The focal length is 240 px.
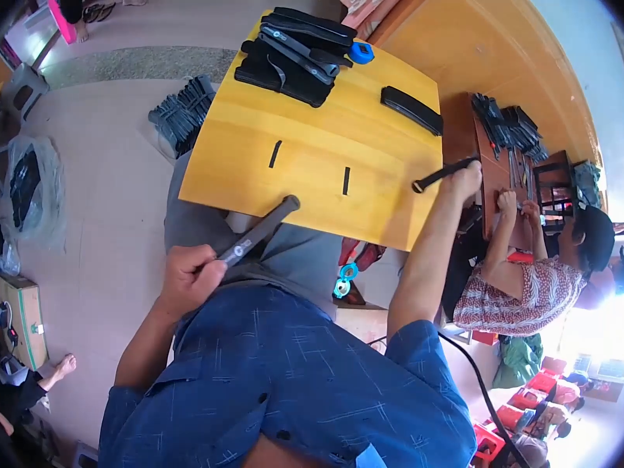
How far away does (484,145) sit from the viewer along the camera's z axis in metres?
0.634

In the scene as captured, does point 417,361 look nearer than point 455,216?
Yes

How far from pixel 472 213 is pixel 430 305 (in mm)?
1067

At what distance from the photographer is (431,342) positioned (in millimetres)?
284

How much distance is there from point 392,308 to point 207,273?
0.300 meters

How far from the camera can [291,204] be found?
0.406m

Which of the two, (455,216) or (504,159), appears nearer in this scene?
(455,216)

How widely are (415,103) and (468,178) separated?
0.283 meters

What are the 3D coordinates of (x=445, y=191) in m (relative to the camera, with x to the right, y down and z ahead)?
(0.253, -0.080, 0.401)

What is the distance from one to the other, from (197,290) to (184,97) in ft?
2.585

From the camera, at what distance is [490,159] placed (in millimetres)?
631

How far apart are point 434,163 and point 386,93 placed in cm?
22.8

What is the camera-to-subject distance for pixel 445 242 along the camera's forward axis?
38.2 cm

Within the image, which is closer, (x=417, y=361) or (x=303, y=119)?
(x=417, y=361)

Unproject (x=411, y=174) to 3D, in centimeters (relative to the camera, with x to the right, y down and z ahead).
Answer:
(24.3, -14.5, 54.4)

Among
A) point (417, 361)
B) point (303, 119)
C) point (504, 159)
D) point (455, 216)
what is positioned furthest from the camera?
point (504, 159)

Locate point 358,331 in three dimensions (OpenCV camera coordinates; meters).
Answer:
(0.158, 0.331, 0.764)

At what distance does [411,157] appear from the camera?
544 mm

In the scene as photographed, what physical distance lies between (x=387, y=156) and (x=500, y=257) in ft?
1.436

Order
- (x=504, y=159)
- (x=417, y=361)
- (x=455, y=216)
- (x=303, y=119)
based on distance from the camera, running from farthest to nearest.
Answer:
(x=504, y=159) → (x=303, y=119) → (x=455, y=216) → (x=417, y=361)

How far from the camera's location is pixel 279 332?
12.34 inches

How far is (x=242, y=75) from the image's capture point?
0.413 m

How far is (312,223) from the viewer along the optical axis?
465 mm
